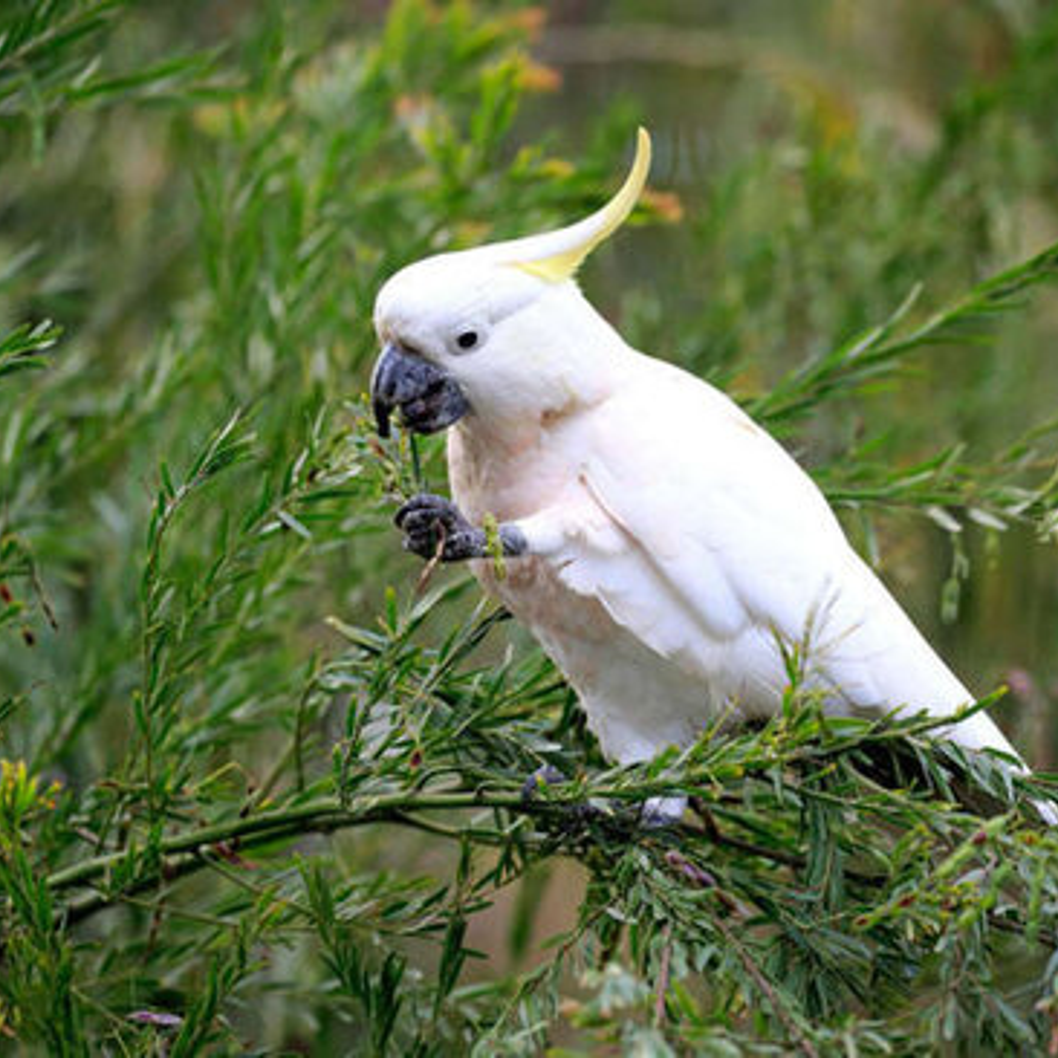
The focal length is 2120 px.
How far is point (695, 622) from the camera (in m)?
0.945
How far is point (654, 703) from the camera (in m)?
0.975
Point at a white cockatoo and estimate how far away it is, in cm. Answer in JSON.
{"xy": [634, 507], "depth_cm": 94.4}
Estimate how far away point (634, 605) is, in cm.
93.5
